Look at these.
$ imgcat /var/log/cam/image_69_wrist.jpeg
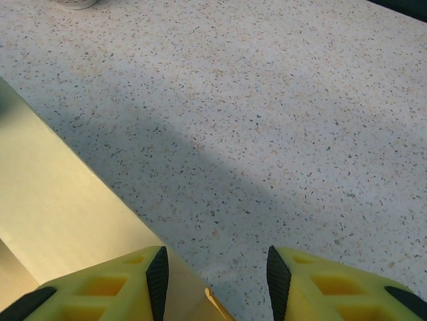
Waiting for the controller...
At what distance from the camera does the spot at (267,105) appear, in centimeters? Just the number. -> 26.1
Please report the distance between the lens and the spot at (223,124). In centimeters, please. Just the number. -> 24.8
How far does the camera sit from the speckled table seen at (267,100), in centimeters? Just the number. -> 26.3
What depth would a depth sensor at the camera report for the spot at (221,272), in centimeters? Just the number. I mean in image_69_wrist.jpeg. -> 19.1
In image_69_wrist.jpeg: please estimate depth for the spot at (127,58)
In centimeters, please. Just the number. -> 27.7
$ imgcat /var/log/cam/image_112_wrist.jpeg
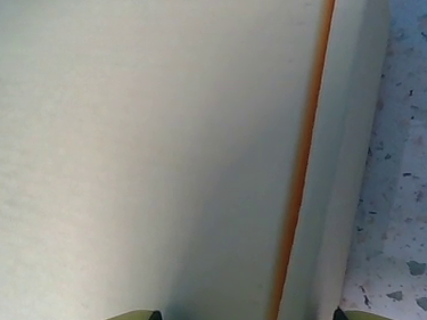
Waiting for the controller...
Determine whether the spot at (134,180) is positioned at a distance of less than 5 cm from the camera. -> no
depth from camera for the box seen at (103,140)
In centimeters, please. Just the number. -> 10.7
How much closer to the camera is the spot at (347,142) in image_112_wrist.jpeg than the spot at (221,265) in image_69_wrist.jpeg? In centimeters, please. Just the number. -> 10.7
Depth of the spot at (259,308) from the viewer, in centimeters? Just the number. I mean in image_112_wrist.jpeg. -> 8.4
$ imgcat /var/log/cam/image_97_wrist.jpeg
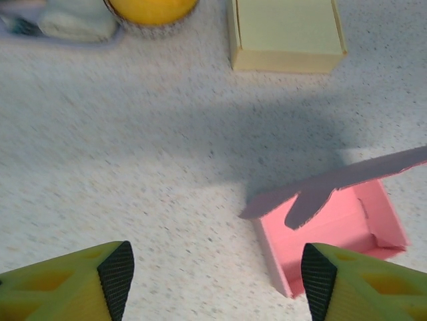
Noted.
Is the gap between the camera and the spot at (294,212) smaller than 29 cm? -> yes
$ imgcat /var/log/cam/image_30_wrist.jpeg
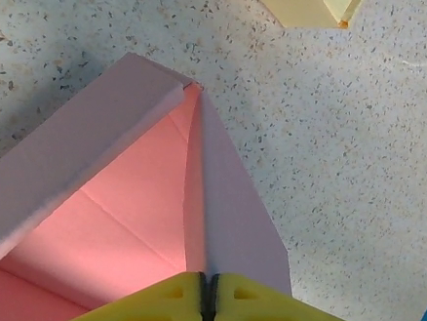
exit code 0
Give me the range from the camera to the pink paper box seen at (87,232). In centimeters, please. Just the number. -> 18.8
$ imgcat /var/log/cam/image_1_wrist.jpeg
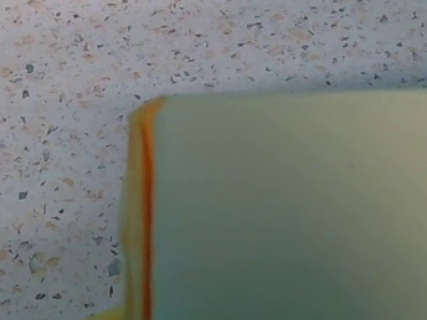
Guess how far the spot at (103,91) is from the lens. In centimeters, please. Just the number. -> 16.9
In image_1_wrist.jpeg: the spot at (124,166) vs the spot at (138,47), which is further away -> spot at (138,47)
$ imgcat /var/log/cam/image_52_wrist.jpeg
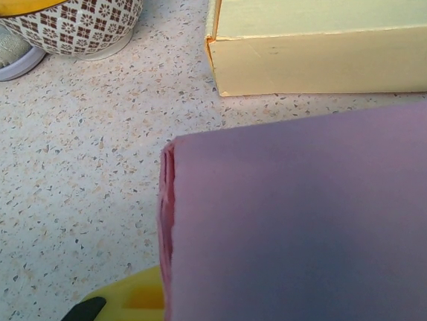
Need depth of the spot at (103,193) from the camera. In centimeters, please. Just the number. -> 16.8
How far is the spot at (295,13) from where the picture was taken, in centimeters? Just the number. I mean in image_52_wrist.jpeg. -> 15.1
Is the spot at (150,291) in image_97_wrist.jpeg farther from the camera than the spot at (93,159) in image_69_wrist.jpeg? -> yes
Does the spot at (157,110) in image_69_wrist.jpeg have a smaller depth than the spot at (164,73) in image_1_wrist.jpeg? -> no
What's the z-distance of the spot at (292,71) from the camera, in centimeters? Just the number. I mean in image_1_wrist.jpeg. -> 17.4
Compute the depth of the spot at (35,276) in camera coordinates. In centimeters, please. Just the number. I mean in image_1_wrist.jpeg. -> 13.6
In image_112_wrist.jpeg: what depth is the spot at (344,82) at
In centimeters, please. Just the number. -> 8.0
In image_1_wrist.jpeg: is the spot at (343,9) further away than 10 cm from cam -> yes
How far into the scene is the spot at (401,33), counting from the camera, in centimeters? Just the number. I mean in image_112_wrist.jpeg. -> 11.4
